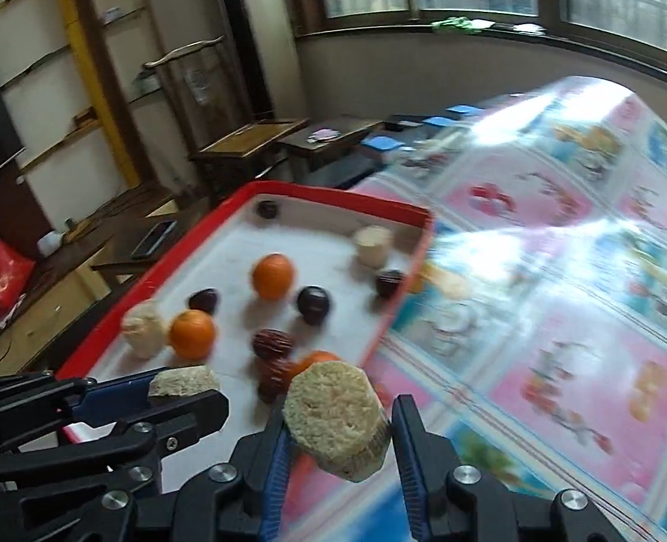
In the comparison between pixel x=103, y=159 and the patterned worktop seen at x=583, y=369, the closer to the camera is the patterned worktop seen at x=583, y=369.
From the patterned worktop seen at x=583, y=369 to pixel x=650, y=350 it is 6.8 cm.
Looking through the camera, pixel x=432, y=126 is about 44.7 cm away.
